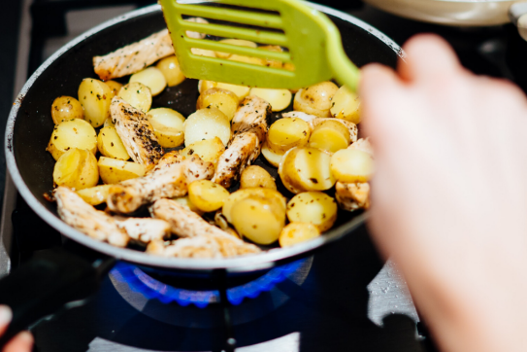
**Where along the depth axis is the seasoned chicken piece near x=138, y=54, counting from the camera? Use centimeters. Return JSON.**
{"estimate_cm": 60.8}

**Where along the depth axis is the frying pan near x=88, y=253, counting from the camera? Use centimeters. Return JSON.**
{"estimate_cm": 45.3}

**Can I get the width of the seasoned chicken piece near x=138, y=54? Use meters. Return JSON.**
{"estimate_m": 0.021}

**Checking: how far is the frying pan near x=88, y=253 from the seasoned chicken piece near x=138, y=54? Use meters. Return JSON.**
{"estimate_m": 0.205}

